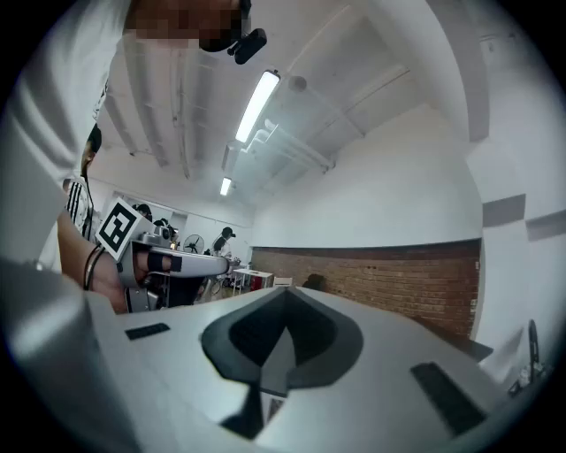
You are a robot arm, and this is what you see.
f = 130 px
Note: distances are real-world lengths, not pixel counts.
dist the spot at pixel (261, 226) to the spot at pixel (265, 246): 3 feet
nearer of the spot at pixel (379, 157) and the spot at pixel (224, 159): the spot at pixel (379, 157)
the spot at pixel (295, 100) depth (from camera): 5 feet
